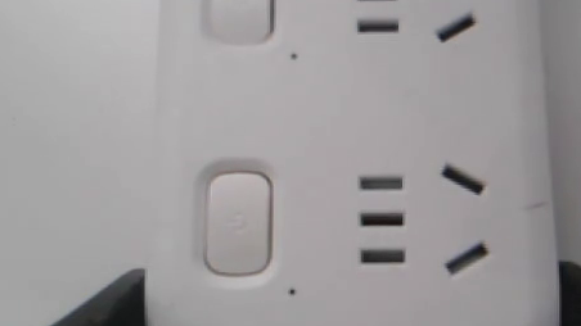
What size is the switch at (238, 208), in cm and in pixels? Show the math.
Real size ≈ 1.8 cm
Endpoints: (237, 275), (240, 172)
Size in pixels = √((240 - 237)² + (275 - 172)²) = 103 px
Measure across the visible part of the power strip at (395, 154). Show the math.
Real size ≈ 6.9 cm
Endpoints: (161, 154), (546, 154)
Size in pixels = 546 - 161 = 385 px
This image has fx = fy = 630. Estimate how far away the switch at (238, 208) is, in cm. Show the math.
Depth = focal length × real size / size in pixels = 630 × 1.8 / 103 = 11.0 cm
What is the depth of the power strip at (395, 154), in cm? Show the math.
Depth = focal length × real size / size in pixels = 630 × 6.9 / 385 = 11.3 cm
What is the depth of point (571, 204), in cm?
14.0
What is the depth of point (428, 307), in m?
0.105
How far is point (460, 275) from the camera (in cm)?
10.6
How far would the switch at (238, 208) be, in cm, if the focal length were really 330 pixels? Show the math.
Depth = focal length × real size / size in pixels = 330 × 1.8 / 103 = 5.8 cm
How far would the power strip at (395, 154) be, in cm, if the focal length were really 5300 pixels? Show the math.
Depth = focal length × real size / size in pixels = 5300 × 6.9 / 385 = 95.0 cm
